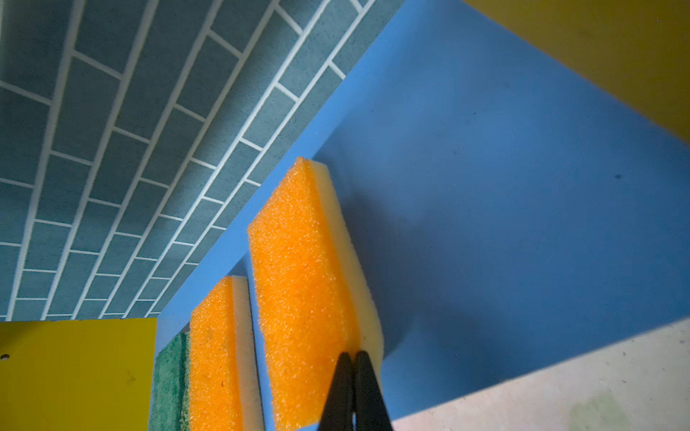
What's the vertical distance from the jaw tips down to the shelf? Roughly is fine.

around 3 cm

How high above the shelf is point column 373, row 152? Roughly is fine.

around 0 cm

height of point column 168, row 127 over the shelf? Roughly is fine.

around 6 cm

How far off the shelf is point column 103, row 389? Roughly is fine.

around 5 cm

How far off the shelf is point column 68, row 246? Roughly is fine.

around 11 cm

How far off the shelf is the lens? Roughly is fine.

around 11 cm

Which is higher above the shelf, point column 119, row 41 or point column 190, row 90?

point column 119, row 41

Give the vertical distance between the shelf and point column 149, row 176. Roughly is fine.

around 6 cm

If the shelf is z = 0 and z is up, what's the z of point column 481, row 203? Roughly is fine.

around 0 cm

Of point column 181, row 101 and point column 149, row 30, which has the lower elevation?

point column 181, row 101

